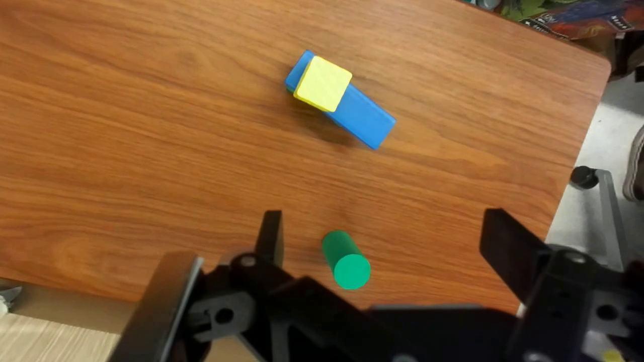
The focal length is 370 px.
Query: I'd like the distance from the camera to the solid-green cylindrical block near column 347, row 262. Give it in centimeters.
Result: 29.6 cm
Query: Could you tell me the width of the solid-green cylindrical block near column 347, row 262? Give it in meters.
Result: 0.028 m
